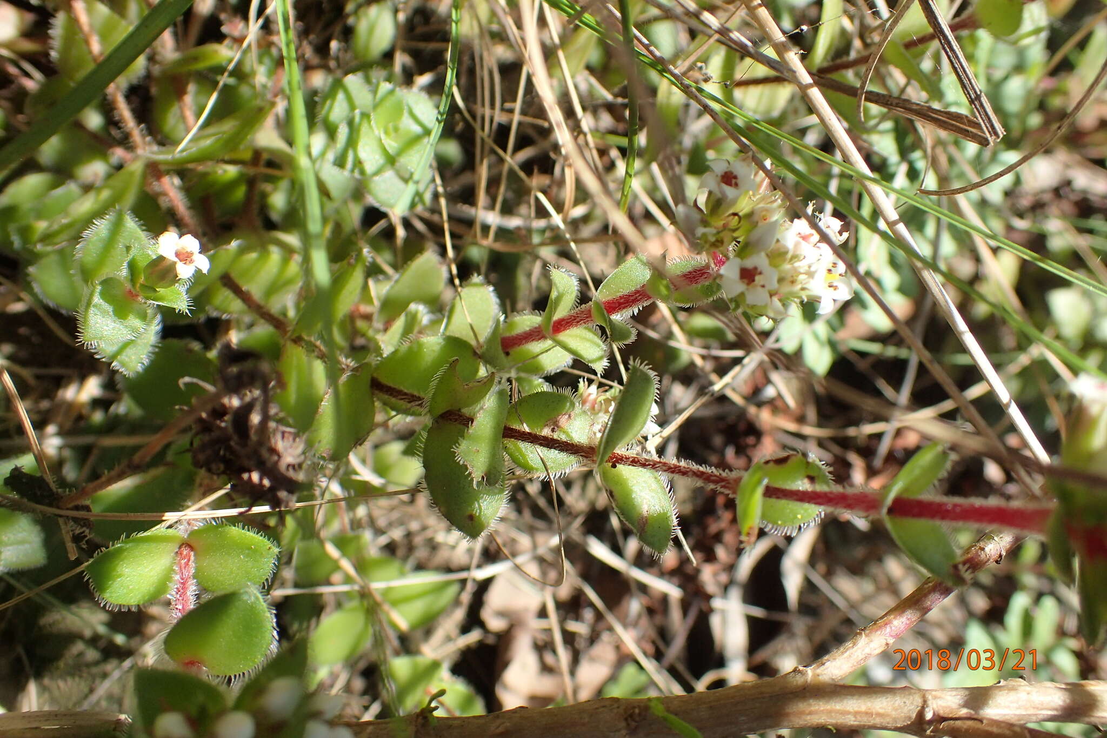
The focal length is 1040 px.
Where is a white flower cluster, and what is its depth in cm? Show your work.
Position in the image: (764, 244)
Opposite edges: (700, 184), (833, 307)
Apparent size = √((833 - 700)² + (307 - 184)²) = 181 px
Actual size ≈ 2.2 cm
Distance from the camera = focal length × actual size / apparent size = 1040 × 2.2 / 181 = 12.6 cm
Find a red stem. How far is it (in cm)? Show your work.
Position in the image: (827, 500)
Opposite edges: (373, 384), (1043, 528)
Apparent size = √((1043 - 373)² + (528 - 384)²) = 685 px
Actual size ≈ 7.6 cm
Distance from the camera = focal length × actual size / apparent size = 1040 × 7.6 / 685 = 11.5 cm
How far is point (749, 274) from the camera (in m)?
0.122
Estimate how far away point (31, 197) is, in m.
0.151
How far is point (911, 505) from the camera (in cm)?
11.5
